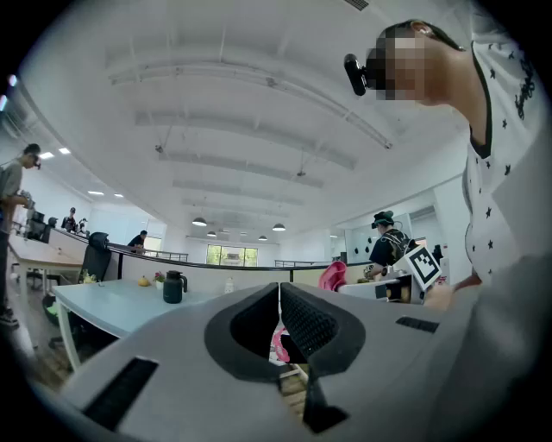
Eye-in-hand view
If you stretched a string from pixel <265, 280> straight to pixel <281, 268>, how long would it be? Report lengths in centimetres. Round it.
22 cm
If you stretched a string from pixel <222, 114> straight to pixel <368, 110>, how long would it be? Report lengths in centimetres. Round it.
270 cm
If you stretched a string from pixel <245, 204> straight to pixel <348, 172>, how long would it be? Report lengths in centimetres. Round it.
429 cm
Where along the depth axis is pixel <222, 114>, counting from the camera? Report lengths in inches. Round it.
81 in
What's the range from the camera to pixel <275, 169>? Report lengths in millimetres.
3968 mm
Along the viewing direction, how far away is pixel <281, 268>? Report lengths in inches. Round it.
53 in
